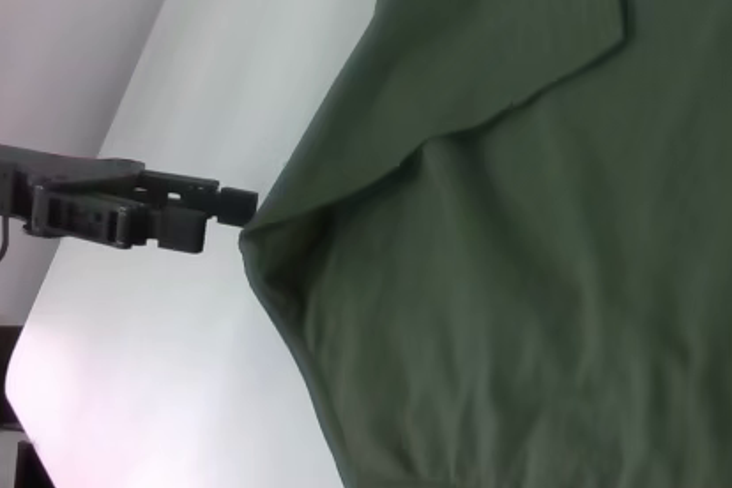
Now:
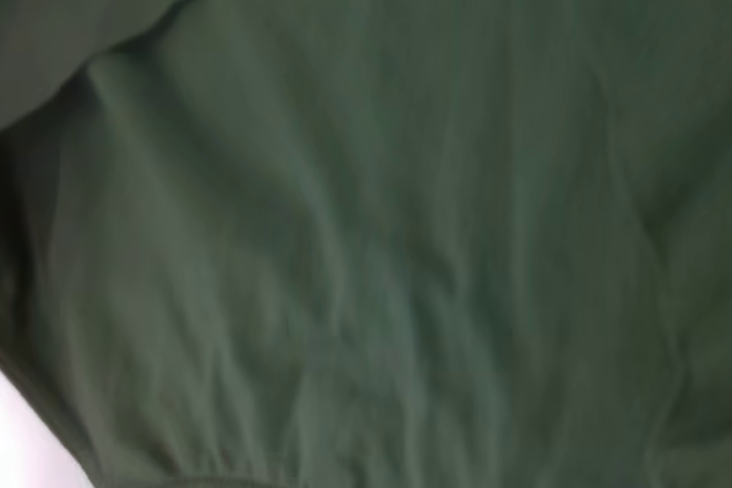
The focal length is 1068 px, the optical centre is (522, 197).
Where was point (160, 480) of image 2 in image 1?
[399, 478]
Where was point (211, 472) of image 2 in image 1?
[444, 480]
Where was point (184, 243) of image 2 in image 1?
[466, 293]
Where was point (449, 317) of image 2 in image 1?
[679, 388]
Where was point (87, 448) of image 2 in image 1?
[340, 440]
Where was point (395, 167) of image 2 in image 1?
[659, 264]
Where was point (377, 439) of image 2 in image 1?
[595, 475]
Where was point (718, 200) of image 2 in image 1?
out of view
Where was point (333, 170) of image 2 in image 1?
[606, 258]
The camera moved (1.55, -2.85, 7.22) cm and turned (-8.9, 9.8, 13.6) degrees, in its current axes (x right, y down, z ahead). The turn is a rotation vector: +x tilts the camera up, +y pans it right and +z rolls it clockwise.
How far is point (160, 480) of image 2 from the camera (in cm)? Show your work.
Same point in image 1: (399, 478)
Lens distortion: small
Without the rotation = (399, 478) rotated by (8.9, -9.8, -13.6) degrees = (268, 355)
Shift in y = 355 - 480 = -125 px
Pixels from centre = 355 - 197 = 158 px
Depth = (focal length × move down - pixels from centre × move ahead) / shift = (1068 × (-2.85) - 158 × 7.22) / (-125) = (-3043.8 - 1140.76) / (-125) = -4184.56 / (-125) = 33.5 cm
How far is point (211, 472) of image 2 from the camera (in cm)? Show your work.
Same point in image 1: (444, 480)
Lens distortion: small
Without the rotation = (444, 480) rotated by (8.9, -9.8, -13.6) degrees = (312, 345)
Shift in y = 345 - 472 = -127 px
Pixels from centre = 345 - 197 = 148 px
Depth = (focal length × move down - pixels from centre × move ahead) / shift = (1068 × (-2.85) - 148 × 7.22) / (-127) = (-3043.8 - 1068.56) / (-127) = -4112.36 / (-127) = 32.4 cm
